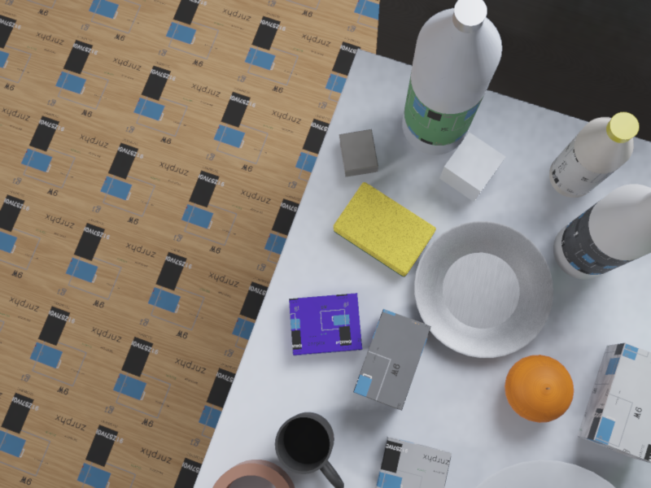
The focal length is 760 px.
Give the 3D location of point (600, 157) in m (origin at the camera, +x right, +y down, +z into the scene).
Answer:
(0.307, -0.097, 0.844)

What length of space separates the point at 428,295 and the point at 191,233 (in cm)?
109.5

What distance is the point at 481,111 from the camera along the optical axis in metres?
1.013

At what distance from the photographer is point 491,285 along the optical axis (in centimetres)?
96.6

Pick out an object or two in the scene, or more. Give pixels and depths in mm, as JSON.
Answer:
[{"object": "mug", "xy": [308, 446], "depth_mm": 938}, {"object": "bottle", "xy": [449, 76], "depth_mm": 768}, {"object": "block", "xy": [471, 167], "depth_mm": 943}]

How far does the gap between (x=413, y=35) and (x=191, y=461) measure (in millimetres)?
1158

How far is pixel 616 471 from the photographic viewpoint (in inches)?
36.34

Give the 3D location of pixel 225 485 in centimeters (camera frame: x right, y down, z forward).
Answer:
(-11.7, 28.5, 89.0)

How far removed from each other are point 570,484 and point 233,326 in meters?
1.116

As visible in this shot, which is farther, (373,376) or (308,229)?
(308,229)

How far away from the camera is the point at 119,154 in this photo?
1.985 m

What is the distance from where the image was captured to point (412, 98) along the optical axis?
87.7 centimetres

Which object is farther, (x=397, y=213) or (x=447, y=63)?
(x=397, y=213)

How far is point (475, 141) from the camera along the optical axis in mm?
949

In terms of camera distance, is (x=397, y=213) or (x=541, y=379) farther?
(x=397, y=213)

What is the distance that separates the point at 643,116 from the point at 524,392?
583 millimetres

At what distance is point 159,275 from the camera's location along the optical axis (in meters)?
1.922

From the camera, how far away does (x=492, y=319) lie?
3.143 ft
